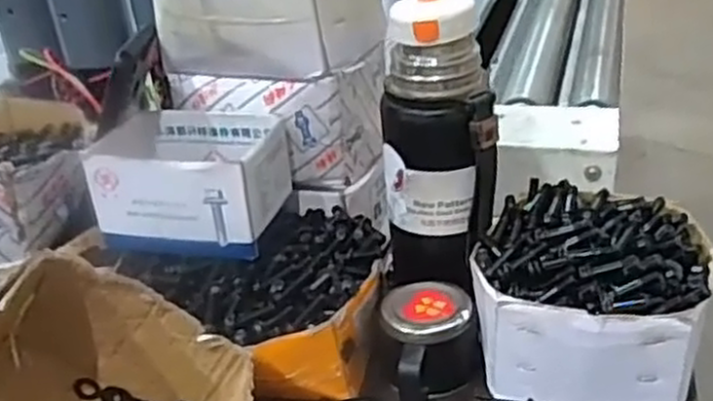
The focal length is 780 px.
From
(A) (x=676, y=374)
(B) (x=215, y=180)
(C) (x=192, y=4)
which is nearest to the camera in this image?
(A) (x=676, y=374)

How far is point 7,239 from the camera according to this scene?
582mm

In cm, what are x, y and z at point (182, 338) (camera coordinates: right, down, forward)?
(-10.6, 8.6, 47.7)

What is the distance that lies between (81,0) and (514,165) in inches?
17.78

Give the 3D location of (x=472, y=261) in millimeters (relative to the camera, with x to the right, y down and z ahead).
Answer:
(77, 41, 511)

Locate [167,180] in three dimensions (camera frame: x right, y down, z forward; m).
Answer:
(-0.120, -0.011, 0.509)

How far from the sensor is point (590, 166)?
69.0 centimetres

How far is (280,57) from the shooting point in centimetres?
56.4

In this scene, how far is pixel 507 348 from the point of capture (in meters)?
0.480

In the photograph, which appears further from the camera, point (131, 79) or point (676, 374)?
point (131, 79)

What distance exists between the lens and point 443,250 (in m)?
0.571

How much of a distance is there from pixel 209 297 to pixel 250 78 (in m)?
0.167

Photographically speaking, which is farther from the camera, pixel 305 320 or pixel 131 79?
pixel 131 79

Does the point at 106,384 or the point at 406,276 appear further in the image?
the point at 406,276

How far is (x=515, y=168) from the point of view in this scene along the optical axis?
0.696m

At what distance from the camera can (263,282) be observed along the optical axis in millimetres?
516

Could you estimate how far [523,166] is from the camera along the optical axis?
69.5 cm

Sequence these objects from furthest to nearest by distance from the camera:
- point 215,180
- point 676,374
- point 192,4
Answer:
point 192,4 → point 215,180 → point 676,374

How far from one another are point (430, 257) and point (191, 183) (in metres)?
0.181

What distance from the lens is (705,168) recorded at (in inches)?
87.69

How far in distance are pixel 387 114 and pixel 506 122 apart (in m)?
0.266

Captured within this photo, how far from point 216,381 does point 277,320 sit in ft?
0.174

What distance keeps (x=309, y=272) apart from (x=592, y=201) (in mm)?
210
